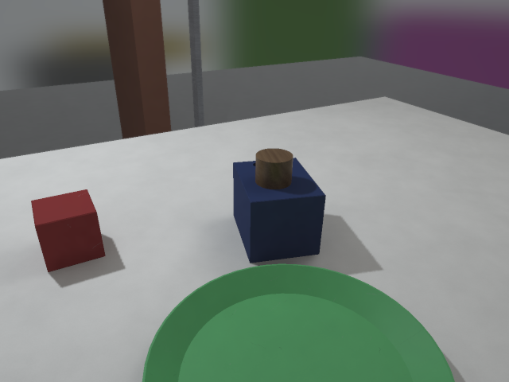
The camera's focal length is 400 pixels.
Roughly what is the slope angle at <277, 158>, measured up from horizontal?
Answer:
1°
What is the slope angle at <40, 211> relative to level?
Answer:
0°
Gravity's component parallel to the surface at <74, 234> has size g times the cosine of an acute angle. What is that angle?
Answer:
0°
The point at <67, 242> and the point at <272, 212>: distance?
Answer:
16.9 cm
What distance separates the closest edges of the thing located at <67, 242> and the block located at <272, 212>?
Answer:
12.2 cm
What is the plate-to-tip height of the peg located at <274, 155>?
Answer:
2.5 cm
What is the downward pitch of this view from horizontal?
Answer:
28°
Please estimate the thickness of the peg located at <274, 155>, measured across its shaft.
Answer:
3.2 cm
